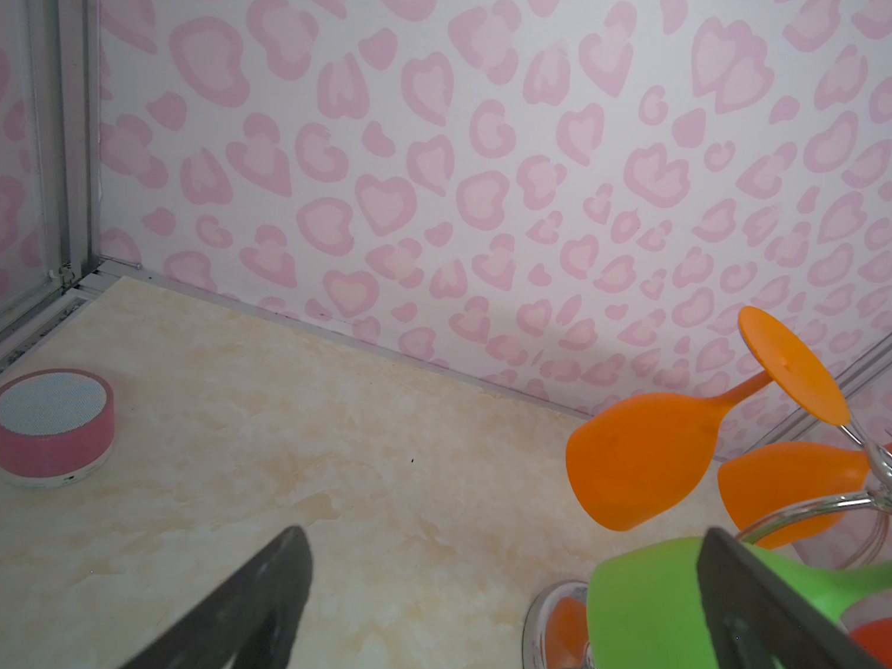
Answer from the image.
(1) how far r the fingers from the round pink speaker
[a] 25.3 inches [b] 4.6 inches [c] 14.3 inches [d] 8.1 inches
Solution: [c]
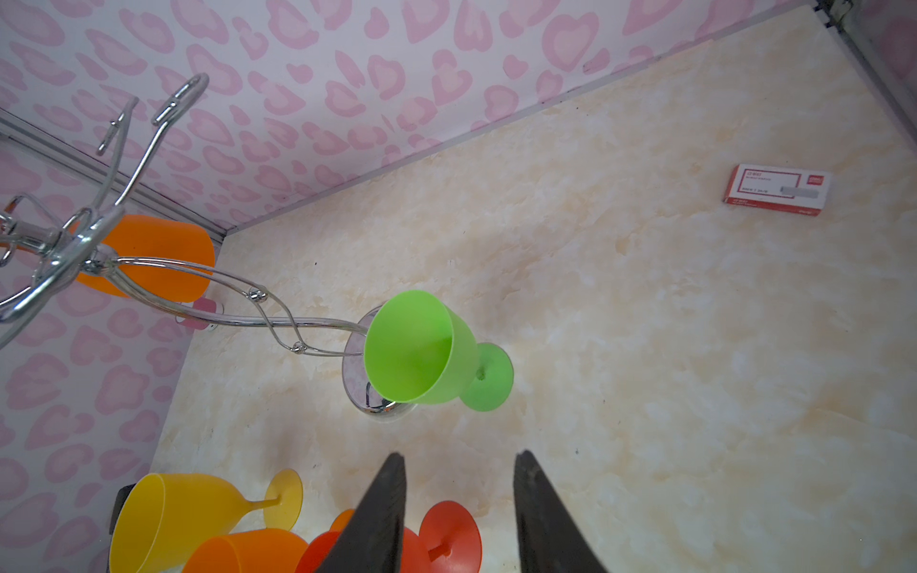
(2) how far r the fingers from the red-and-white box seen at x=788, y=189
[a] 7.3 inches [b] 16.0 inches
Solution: [b]
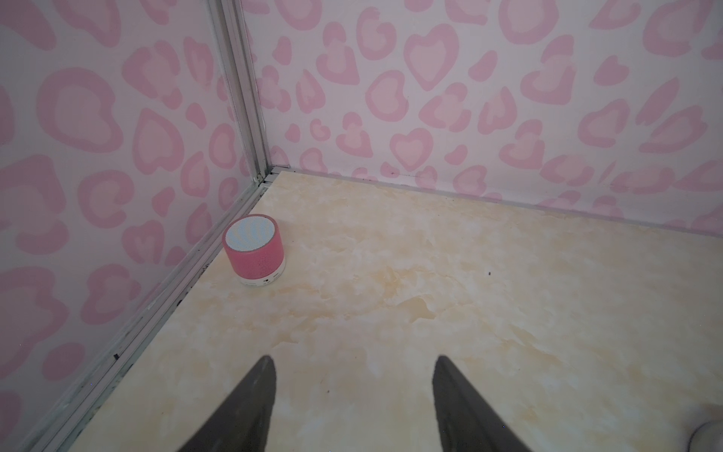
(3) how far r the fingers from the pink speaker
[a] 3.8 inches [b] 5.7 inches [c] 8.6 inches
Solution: [c]
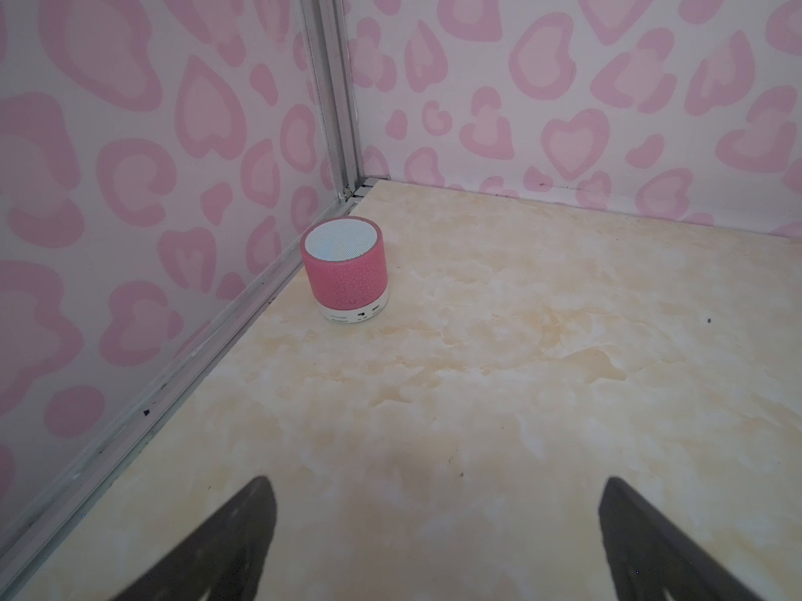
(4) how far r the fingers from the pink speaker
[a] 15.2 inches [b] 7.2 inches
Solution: [b]
